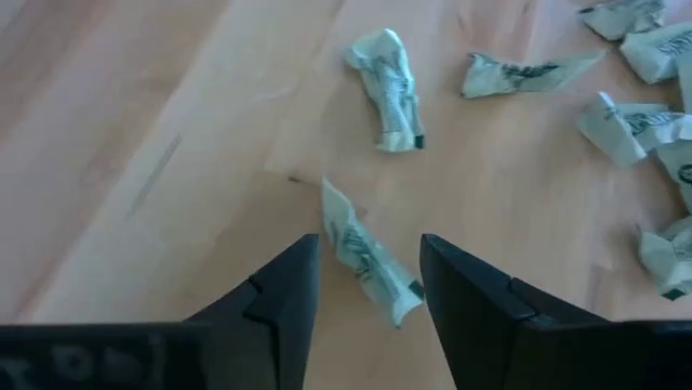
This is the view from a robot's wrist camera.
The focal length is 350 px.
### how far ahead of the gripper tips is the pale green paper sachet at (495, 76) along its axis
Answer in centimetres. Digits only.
6.1

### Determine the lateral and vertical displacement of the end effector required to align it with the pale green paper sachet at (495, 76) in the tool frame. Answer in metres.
0.054 to the right, 0.050 up

